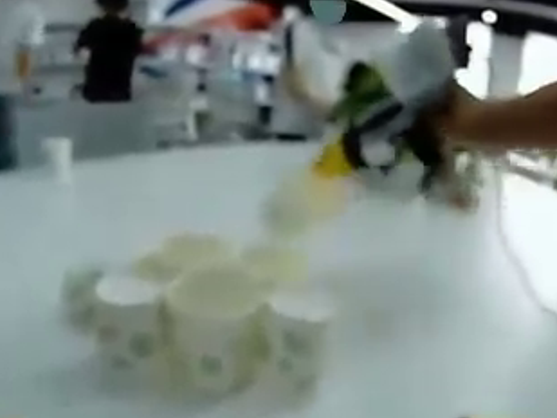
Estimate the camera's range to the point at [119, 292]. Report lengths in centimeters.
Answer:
25.8
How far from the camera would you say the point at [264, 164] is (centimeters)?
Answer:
111.1
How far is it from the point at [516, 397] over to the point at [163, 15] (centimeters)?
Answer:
559.0
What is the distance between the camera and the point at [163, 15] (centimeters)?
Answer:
472.4
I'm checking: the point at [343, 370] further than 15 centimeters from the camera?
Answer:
yes
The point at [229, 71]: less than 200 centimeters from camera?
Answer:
no
